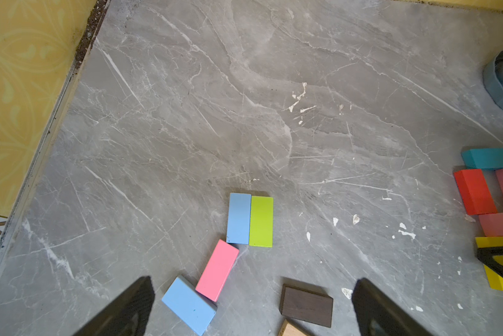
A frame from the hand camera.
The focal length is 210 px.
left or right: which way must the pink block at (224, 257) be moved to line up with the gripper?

right

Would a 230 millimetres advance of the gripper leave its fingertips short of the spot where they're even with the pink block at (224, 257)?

nope

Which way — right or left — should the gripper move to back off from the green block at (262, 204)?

left

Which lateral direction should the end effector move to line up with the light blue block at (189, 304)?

left

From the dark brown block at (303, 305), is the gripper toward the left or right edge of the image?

left

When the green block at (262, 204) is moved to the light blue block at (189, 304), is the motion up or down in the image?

down

